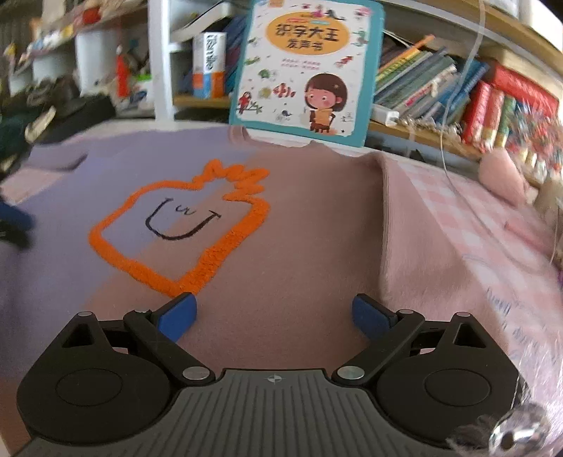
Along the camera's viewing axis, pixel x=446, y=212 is 26.9 centimetres out.
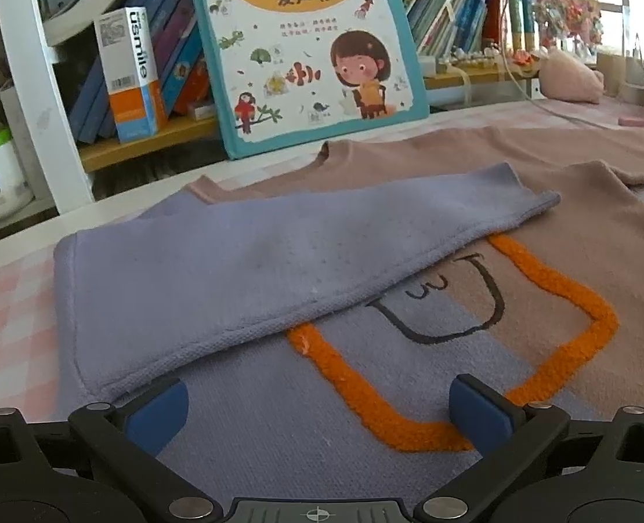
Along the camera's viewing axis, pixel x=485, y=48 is 57.0 centimetres out.
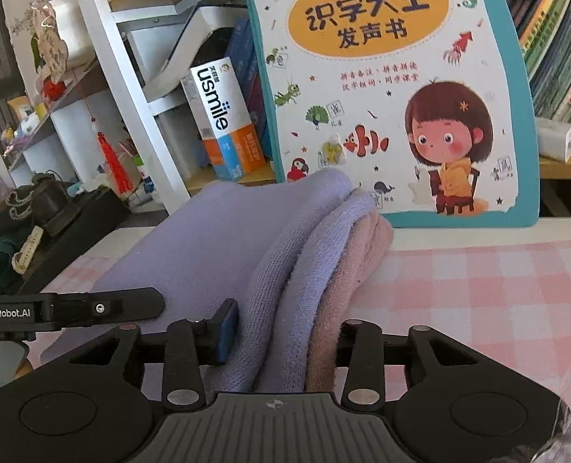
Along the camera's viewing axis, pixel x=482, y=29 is 16.4 centimetres out.
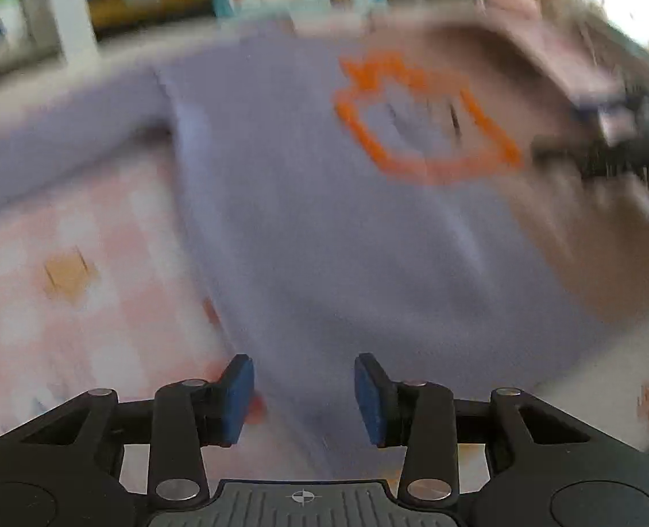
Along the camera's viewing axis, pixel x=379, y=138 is 32.6 centimetres out.
